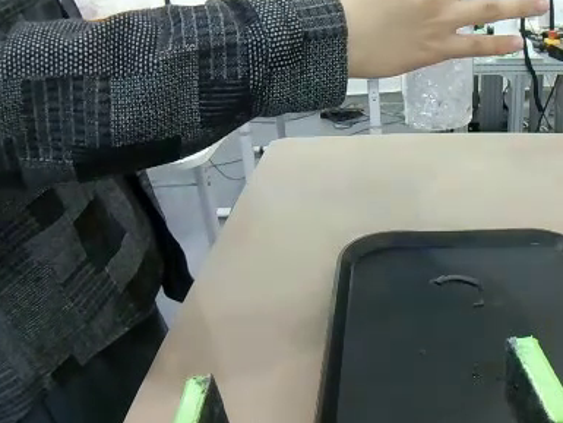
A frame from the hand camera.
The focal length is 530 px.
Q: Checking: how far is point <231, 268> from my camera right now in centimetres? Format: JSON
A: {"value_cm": 56.6}
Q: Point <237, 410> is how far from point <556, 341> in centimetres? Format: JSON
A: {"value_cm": 26.8}
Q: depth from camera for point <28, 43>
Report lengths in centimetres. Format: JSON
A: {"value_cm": 27.2}
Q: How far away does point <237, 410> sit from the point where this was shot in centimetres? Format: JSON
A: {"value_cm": 38.4}
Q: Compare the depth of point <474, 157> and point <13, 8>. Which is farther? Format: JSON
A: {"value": "point <474, 157>"}
